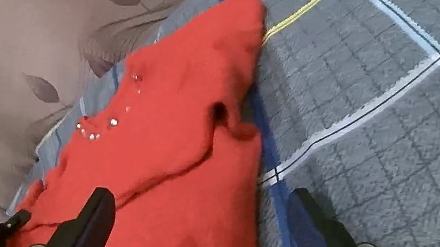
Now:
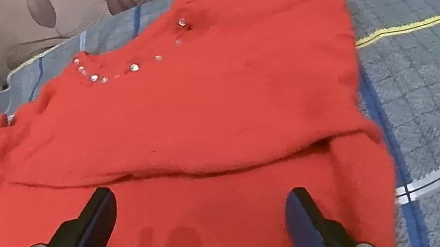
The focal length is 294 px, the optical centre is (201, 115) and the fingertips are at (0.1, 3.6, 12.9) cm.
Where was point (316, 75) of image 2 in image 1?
[218, 91]
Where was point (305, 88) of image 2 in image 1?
[210, 105]
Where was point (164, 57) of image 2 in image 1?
[131, 107]
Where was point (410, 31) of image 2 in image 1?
[295, 19]
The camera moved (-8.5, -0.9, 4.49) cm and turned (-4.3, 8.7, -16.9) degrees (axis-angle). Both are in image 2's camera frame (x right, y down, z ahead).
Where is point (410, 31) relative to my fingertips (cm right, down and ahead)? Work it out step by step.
Match in image 1: (295, 19)
Lens distortion: too large to triangulate
Estimated depth ≈ 15.8 cm
Right of the camera ≈ 14.4 cm
Down from the camera ≈ -5.8 cm
From the fingertips = (right, down, depth) − fingertips = (14.4, -5.8, 15.8) − (0.1, 3.6, 12.9) = (14.3, -9.4, 2.9) cm
Between the fingers? no
